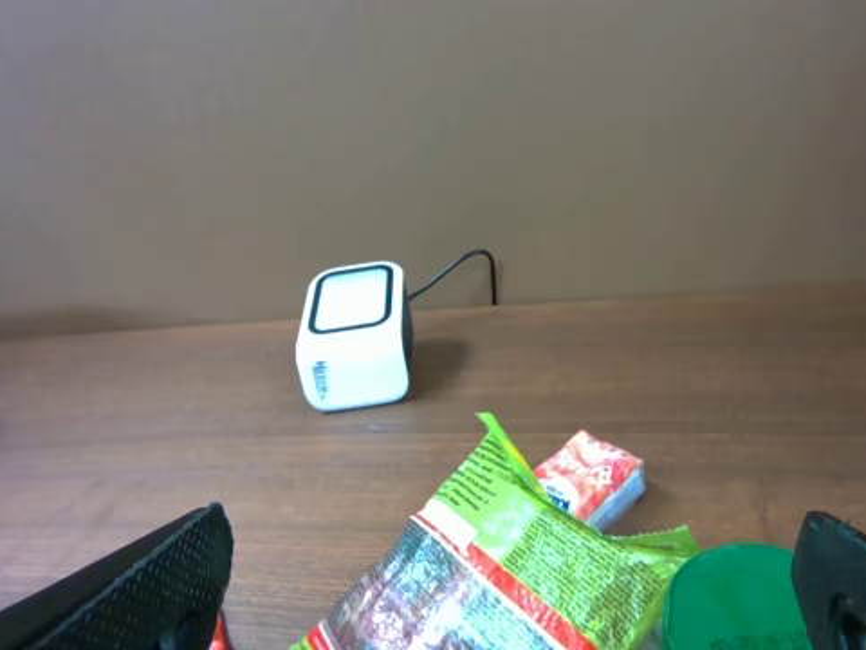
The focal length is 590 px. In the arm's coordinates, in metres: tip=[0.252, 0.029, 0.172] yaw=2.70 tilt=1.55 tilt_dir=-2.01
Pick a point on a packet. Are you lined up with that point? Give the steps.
Packet: pixel (500, 576)
Going straight down, the gripper lands: below the image
Error right in the image: about -0.024 m
Error up in the image: about 0.111 m
Image right, in the arm's axes = (cos(yaw), sin(yaw)) = (cos(2.70), sin(2.70)) = (-0.904, 0.427)
Image up, in the arm's axes = (-sin(yaw), cos(yaw)) = (-0.427, -0.904)
Move = error right * image right + error up * image up = -0.024 * (-0.904, 0.427) + 0.111 * (-0.427, -0.904) = (-0.026, -0.111) m
New position = tip + move = (0.252, 0.029) + (-0.026, -0.111) = (0.226, -0.082) m
Distance to move = sqrt((-0.026)^2 + (-0.111)^2) = 0.114 m
Lined up (within 0.02 m)? 0.114 >= 0.02, so no
